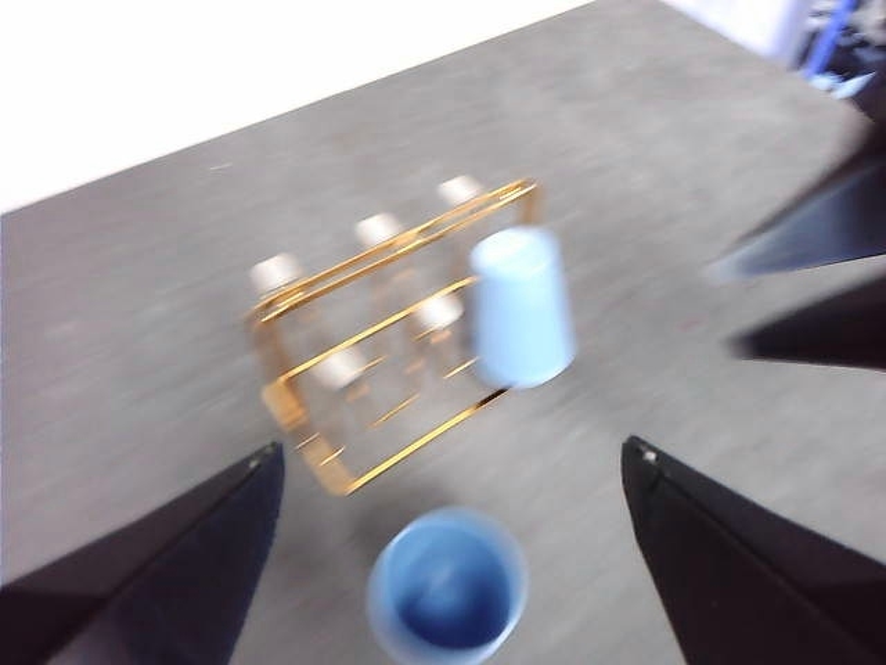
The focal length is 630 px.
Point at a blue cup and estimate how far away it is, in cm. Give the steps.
Pixel: (523, 340)
Edges: (518, 226), (526, 386)
Size in the image = sqrt((526 - 518)**2 + (386 - 226)**2) = 160 px
Physical size ~ 13.1 cm
Distance = focal length * physical size / size in the image = 630 * 13.1 / 160 = 51.6 cm
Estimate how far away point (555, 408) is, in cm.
55.5
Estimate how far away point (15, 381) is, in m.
0.565
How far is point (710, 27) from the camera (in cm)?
96.0
